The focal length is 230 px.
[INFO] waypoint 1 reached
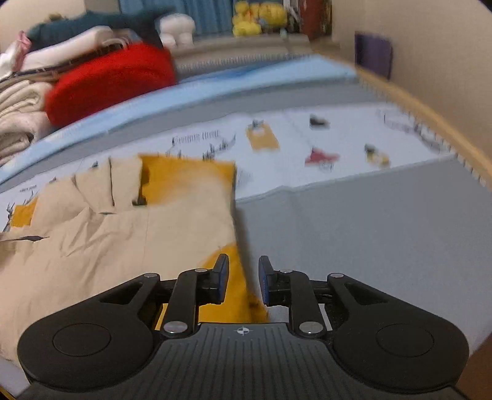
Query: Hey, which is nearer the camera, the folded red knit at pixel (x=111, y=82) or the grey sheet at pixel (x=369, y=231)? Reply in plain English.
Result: It looks like the grey sheet is nearer.
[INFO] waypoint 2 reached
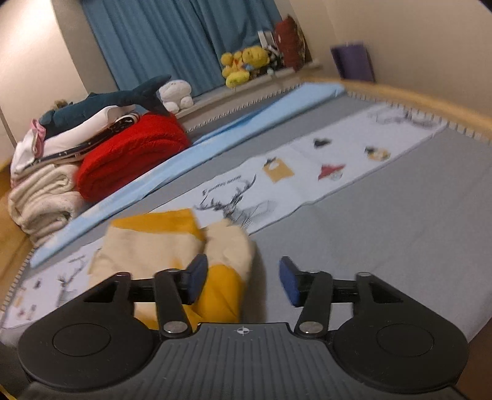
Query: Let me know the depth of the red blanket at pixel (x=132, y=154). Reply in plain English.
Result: Looks like 892 mm.
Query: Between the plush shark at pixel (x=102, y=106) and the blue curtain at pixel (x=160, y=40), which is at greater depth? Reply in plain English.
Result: The blue curtain is the farther one.
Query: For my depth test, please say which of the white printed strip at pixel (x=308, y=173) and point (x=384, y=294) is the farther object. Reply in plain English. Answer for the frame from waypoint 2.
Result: The white printed strip at pixel (x=308, y=173).
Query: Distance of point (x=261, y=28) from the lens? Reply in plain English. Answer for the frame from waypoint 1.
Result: The depth is 1086 mm.
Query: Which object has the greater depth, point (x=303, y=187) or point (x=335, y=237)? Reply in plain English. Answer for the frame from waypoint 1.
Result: Looks like point (x=303, y=187).
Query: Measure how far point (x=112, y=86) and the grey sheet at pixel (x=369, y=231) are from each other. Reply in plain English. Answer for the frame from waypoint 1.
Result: Somewhere around 936 mm.
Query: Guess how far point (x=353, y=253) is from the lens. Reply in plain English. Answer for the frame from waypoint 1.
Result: About 291 mm.
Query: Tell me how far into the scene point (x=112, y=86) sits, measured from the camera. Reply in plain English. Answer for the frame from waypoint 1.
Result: The depth is 689 mm.
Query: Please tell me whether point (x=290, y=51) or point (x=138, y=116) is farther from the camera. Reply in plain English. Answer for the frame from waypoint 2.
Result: Point (x=290, y=51) is further.
